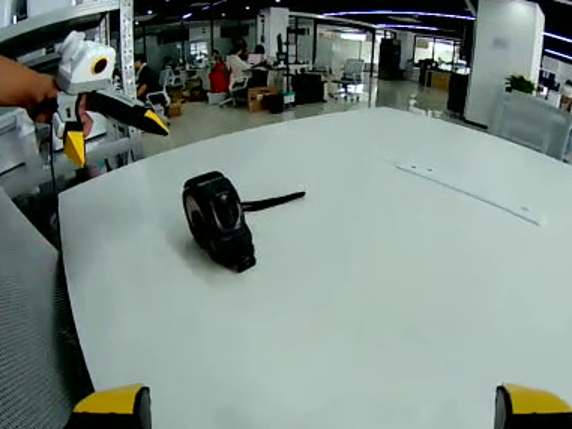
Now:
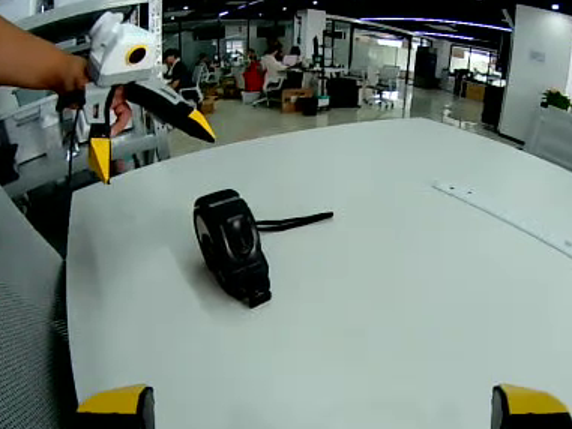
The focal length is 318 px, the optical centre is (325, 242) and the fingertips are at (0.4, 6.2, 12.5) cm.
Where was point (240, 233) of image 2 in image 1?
[228, 205]
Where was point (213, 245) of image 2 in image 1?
[203, 218]
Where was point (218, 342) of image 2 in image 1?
[208, 307]
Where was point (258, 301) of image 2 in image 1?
[245, 266]
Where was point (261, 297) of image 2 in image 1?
[248, 262]
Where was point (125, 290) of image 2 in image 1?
[122, 269]
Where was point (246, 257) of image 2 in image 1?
[233, 227]
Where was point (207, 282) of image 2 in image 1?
[196, 255]
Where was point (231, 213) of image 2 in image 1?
[219, 189]
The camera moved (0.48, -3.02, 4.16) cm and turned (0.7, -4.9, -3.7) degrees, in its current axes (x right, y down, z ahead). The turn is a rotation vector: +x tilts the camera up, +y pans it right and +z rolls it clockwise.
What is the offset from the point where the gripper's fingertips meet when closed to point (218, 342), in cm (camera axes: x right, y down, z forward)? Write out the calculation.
In image 1: (208, 307)
Lens distortion: too large to triangulate
Estimated depth ≈ 24.5 cm
Right of the camera ≈ -8.9 cm
Down from the camera ≈ 8.4 cm
From the fingertips = (right, down, depth) - fingertips = (-8.9, 8.4, 24.5) - (0.4, 6.2, 12.5) = (-9.3, 2.2, 12.0) cm
Between the fingers? no
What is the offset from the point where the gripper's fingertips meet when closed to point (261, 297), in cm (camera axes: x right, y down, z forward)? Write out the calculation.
In image 1: (248, 262)
Lens distortion: small
With the camera's turn undone = (248, 262) rotated by (-0.7, 4.9, 3.7) degrees = (275, 261)
Disparity in y = 261 - 297 = -36 px
Pixels from centre = 261 - 242 = 19 px
Depth = (focal length * move down - pixels from centre * move ahead) / disparity = (318 * (-3.02) - 19 * 4.16) / (-36) = (-960.36 - 79.04) / (-36) = -1039.4 / (-36) = 28.9 cm
Right of the camera ≈ -5.9 cm
Down from the camera ≈ 5.2 cm
From the fingertips = (right, down, depth) - fingertips = (-5.9, 5.2, 28.9) - (0.4, 6.2, 12.5) = (-6.3, -1.0, 16.4) cm
Between the fingers? no
